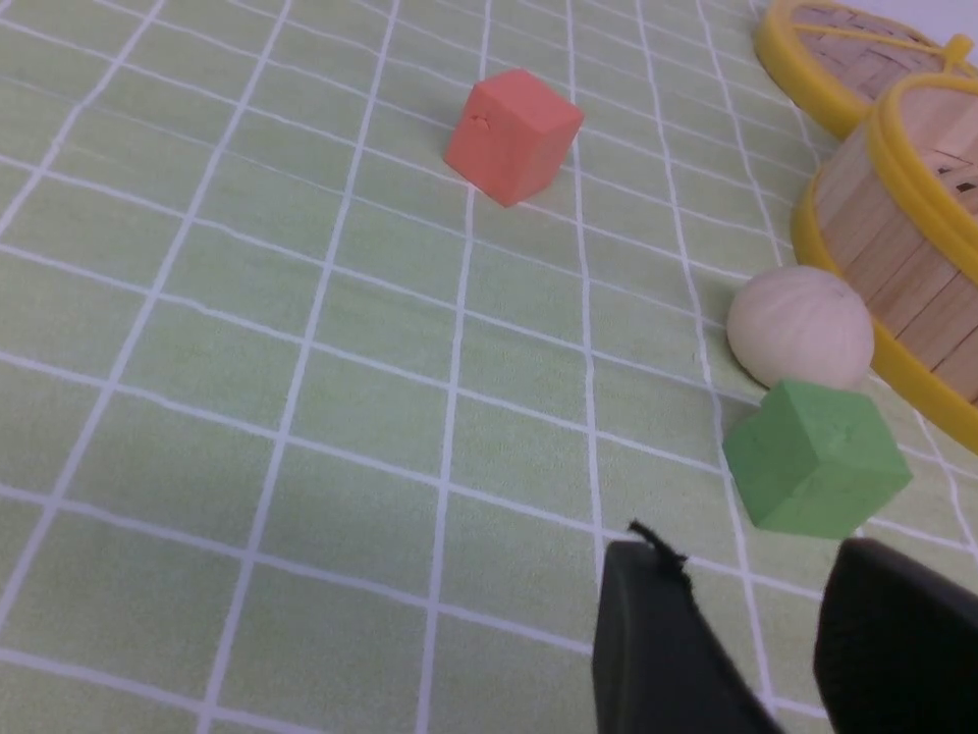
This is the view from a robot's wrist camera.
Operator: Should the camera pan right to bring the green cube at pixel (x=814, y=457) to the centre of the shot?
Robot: yes
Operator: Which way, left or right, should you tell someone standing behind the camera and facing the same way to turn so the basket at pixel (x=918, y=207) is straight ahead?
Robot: right
